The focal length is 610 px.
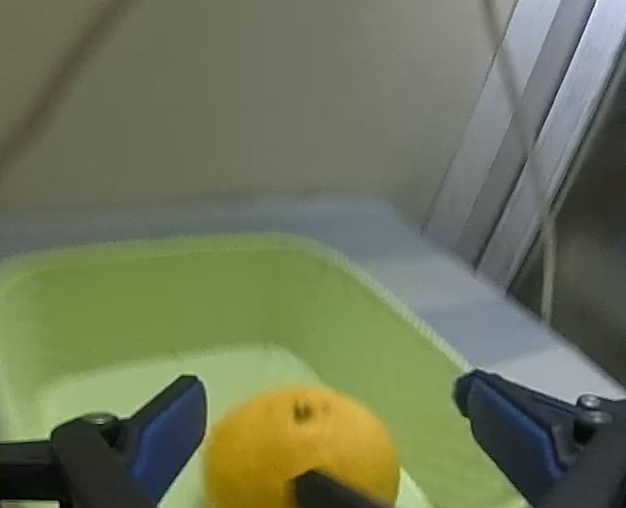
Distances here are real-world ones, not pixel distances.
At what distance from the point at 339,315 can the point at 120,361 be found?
9.7 centimetres

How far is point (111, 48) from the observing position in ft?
1.03

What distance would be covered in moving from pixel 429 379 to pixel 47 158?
0.24 meters

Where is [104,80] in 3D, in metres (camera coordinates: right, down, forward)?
(-0.118, -0.098, 0.322)

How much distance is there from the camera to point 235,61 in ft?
1.17

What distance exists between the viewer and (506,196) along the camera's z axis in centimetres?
50.7

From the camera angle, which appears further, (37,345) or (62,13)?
(62,13)

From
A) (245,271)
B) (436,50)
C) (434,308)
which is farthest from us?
(436,50)

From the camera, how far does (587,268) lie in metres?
0.48

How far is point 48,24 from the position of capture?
0.29 meters

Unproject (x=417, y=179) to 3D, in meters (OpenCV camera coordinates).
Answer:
(0.087, -0.062, 0.501)

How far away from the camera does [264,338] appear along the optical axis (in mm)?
283

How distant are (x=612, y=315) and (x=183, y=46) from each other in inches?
15.41

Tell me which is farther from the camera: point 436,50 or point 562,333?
point 562,333

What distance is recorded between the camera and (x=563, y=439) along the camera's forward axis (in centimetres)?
9.6

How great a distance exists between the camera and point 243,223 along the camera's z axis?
16.51 inches

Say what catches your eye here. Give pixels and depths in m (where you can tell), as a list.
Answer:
- lime-green plastic bin [72, 306]: 0.224 m
- big yellow-orange citrus fruit [300, 469]

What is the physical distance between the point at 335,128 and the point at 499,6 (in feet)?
0.55
